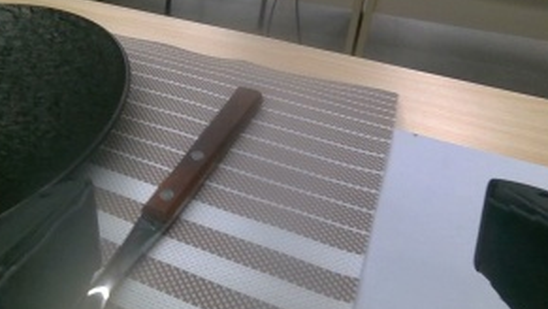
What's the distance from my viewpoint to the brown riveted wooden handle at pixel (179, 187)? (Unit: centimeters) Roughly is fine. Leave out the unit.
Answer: 18
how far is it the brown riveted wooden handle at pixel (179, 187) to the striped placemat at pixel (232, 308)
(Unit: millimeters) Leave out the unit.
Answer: 59
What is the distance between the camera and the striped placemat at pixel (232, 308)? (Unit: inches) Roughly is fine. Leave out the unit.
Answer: 6
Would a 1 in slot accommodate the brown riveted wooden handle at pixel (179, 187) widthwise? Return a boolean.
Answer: True
